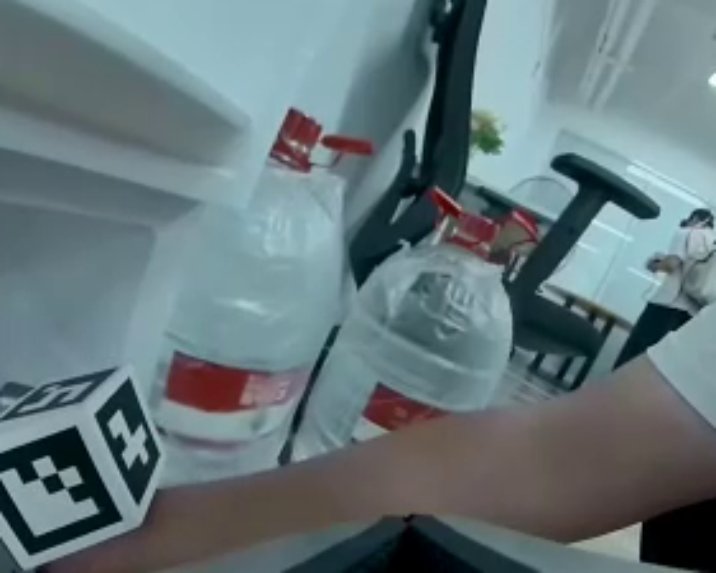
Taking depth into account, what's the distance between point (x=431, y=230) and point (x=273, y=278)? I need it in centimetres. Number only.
33.9

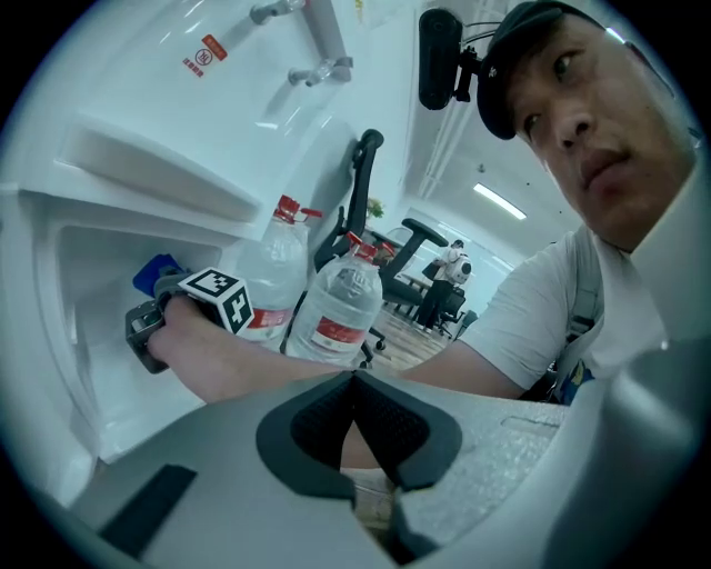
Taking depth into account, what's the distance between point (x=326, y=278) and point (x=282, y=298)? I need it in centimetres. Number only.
14.7

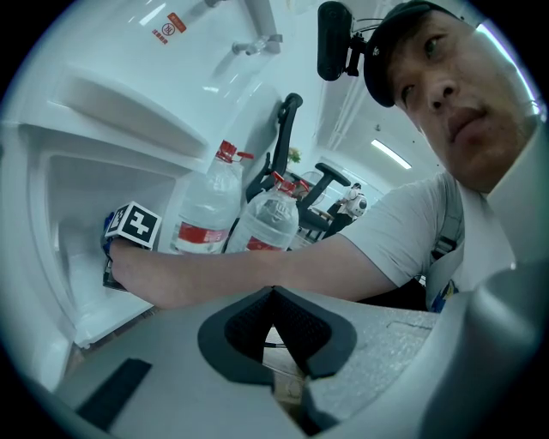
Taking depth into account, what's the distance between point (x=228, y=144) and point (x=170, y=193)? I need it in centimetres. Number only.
24.6

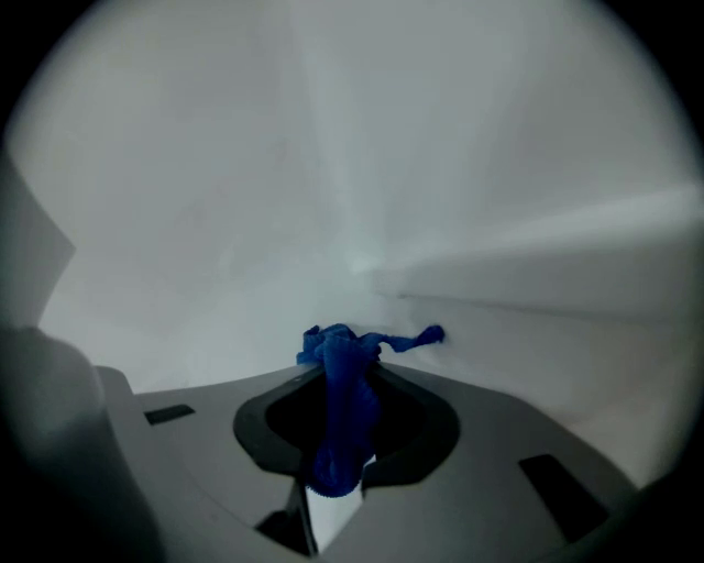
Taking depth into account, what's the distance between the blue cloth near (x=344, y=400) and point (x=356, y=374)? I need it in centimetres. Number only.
1.7

